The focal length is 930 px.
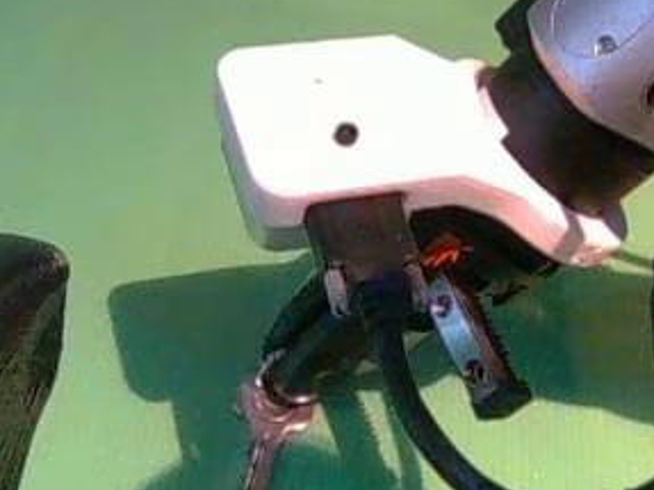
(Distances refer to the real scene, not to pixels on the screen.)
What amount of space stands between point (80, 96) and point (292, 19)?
0.110m

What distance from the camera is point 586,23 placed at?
0.670 ft

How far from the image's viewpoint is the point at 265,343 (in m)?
0.266

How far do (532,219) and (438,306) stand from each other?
3.0cm

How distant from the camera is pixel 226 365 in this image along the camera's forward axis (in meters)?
0.286

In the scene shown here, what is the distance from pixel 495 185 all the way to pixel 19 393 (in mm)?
141

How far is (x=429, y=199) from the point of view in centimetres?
20.5

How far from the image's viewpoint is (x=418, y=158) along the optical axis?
20.1 cm

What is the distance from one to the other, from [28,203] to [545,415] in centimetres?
18.6

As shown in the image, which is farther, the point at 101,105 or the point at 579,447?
the point at 101,105

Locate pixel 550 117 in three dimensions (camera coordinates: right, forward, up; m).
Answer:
(0.051, 0.213, 0.029)

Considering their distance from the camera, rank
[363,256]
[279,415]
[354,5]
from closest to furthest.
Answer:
1. [363,256]
2. [279,415]
3. [354,5]

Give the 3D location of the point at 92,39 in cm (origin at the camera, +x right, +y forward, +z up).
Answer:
(-10.0, 38.4, 8.7)

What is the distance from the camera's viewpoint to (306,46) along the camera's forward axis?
208 millimetres

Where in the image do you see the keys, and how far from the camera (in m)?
(270, 425), 0.264 m

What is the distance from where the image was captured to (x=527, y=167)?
21.6cm

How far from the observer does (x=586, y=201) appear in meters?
0.221

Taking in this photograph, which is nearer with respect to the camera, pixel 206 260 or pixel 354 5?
pixel 206 260
